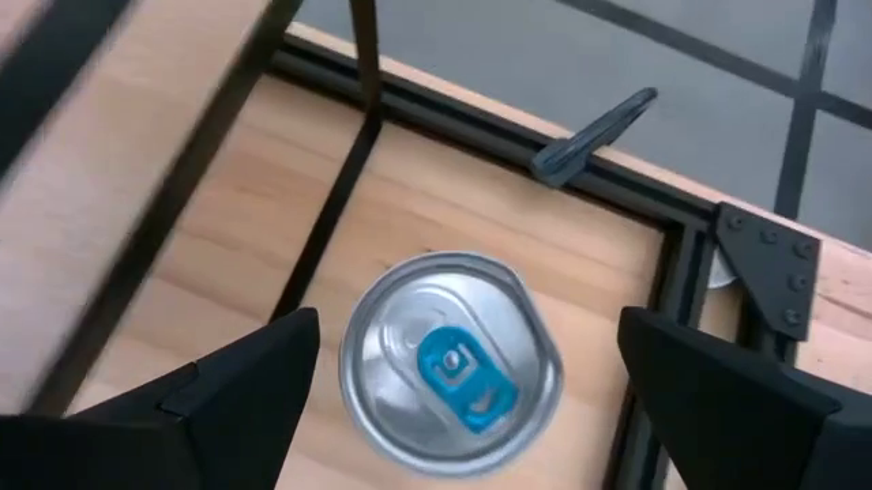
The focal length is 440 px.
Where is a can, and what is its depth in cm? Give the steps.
Position in the image: (453, 366)
Opposite edges: (351, 413), (542, 320)
Size in the image = √((542 - 351)² + (413 - 320)²) = 212 px
Physical size ≈ 5.2 cm
Depth = focal length × physical size / size in the image = 440 × 5.2 / 212 = 10.8 cm
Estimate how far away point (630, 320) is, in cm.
10.3
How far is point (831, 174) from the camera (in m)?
1.28
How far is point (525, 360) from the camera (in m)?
0.11
